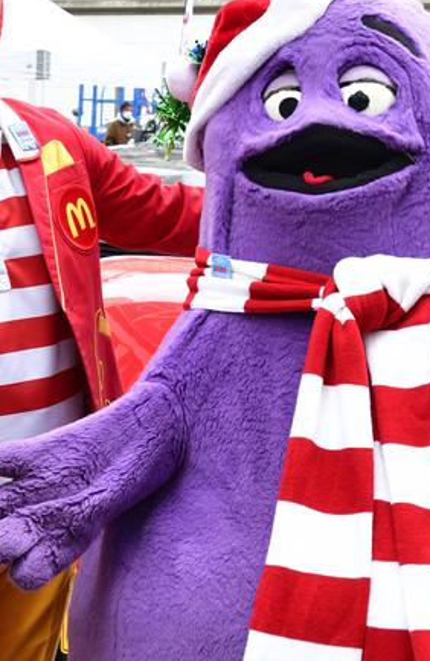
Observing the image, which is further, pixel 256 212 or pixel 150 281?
pixel 150 281

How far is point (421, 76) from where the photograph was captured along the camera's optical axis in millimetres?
2374

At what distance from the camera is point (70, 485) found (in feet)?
7.58

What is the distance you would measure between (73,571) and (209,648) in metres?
0.81

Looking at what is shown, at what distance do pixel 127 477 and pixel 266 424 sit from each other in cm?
22

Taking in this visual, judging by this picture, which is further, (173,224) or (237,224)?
(173,224)

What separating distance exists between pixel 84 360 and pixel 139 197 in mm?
419

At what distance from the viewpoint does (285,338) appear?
238 centimetres

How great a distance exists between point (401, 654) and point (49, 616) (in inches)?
34.2

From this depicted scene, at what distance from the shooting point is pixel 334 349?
2.29 m

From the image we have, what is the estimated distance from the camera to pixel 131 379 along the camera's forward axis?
14.2 ft

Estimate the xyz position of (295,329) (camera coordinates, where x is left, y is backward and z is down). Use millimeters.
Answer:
(-121, -2378, -1)

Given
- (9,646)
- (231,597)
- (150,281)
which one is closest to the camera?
(231,597)

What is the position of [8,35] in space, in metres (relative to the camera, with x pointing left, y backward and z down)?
(0.37, -2.92, -0.53)

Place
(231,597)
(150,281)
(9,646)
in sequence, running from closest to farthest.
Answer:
1. (231,597)
2. (9,646)
3. (150,281)

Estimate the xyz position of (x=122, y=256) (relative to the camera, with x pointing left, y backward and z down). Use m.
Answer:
(0.34, -5.80, -0.27)

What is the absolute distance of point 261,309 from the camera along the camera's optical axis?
2.38 metres

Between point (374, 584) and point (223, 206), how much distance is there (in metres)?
0.64

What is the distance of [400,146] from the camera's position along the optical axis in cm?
231

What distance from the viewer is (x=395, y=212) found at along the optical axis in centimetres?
233

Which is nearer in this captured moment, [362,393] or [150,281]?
[362,393]

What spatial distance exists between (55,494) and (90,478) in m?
0.06

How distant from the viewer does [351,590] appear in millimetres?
2201
